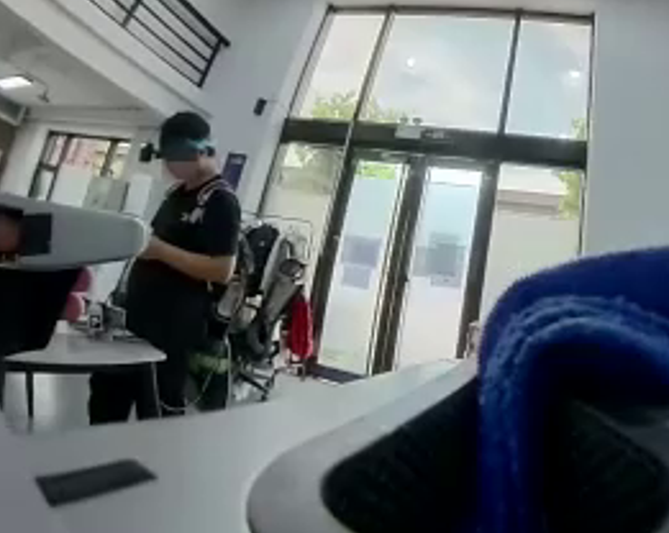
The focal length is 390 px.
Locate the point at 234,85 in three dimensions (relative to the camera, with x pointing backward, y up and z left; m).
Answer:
(-4.905, 2.177, 1.391)

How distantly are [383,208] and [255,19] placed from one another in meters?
3.33

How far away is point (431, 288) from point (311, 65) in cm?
321.6

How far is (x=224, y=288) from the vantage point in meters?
1.70

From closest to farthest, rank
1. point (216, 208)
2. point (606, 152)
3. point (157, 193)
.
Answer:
point (216, 208) → point (606, 152) → point (157, 193)

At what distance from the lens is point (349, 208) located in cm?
429.8

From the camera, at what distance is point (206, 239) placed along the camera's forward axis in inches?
62.27

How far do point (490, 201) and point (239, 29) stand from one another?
420.2 centimetres

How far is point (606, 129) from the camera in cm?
280.0

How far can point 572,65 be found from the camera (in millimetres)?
3200

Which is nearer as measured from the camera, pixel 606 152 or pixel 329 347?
pixel 606 152

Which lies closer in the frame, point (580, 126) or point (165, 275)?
point (165, 275)

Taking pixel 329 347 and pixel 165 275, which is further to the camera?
pixel 329 347

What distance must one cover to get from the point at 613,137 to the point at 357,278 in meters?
2.95

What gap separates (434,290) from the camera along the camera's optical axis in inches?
149.04

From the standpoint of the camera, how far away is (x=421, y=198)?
12.863ft

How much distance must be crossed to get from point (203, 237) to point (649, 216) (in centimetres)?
331.6

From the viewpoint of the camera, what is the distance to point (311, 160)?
181.26 inches

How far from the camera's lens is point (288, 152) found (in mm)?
4770

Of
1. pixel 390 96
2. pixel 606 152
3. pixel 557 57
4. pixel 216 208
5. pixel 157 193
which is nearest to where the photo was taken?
pixel 216 208

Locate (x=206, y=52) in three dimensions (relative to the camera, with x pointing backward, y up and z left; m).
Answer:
(-5.022, 2.675, 1.897)

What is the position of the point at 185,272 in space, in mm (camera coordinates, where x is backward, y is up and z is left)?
(-1602, -35, 564)

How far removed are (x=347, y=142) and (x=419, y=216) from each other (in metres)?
1.22
